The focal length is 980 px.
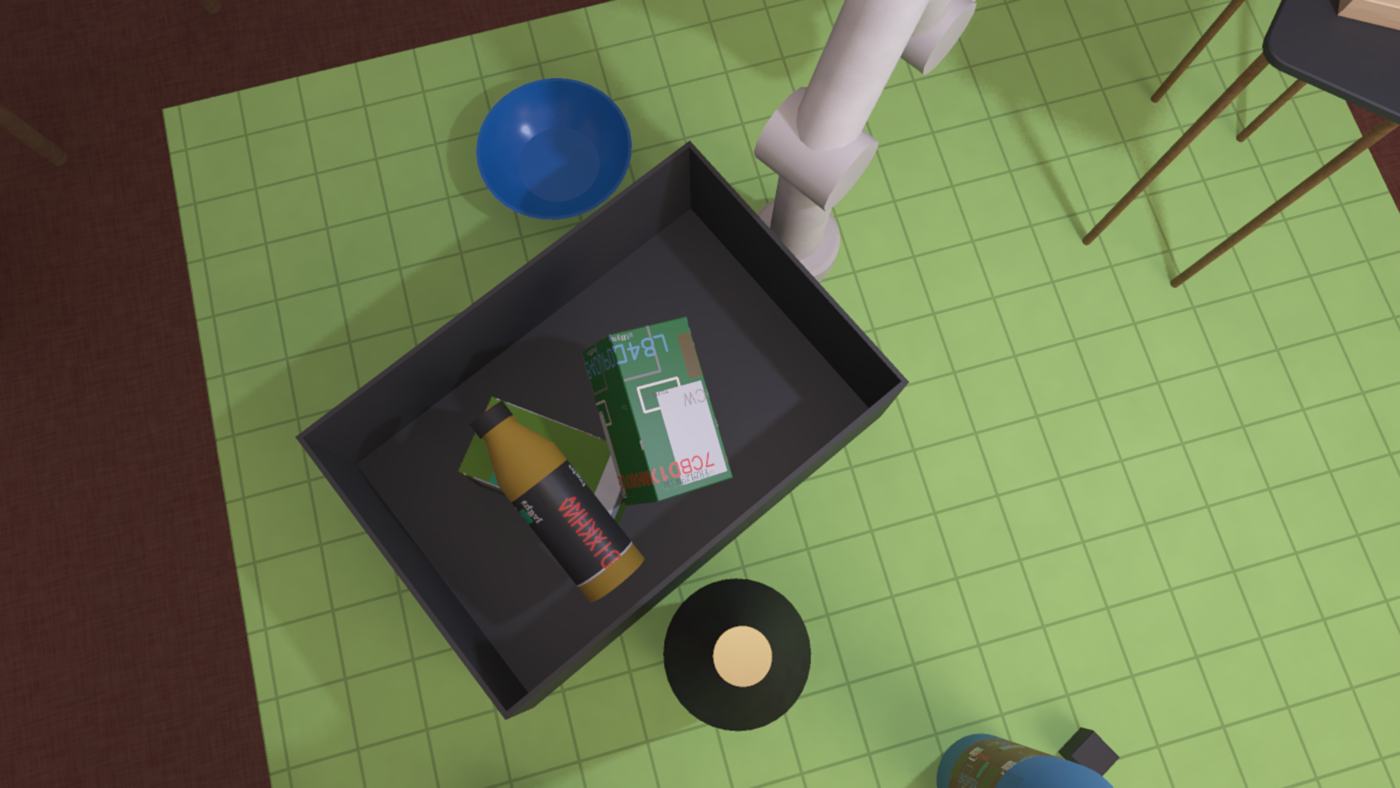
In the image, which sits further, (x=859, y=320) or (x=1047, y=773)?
(x=859, y=320)

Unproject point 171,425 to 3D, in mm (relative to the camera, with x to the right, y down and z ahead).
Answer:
(-859, 51, 1592)

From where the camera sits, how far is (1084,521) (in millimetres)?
832

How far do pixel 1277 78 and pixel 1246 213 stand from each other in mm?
147

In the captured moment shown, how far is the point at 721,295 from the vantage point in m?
0.878

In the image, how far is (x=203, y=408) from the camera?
1599 mm

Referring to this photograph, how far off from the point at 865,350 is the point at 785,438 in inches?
4.94

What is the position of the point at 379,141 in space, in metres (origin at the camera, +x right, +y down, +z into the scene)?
(-0.300, -0.236, 0.917)

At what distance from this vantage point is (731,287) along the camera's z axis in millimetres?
879

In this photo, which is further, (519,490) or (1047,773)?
(519,490)

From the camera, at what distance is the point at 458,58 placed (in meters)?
0.938

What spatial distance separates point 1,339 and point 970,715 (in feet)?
5.409

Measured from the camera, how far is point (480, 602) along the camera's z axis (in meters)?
0.814

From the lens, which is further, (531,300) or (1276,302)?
(1276,302)

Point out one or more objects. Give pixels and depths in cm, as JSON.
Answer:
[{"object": "block", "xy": [1089, 751], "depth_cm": 76.2}]

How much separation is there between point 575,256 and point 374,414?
0.205 meters

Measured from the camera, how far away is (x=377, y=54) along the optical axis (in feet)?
5.754

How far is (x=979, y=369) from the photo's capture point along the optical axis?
86.4 cm
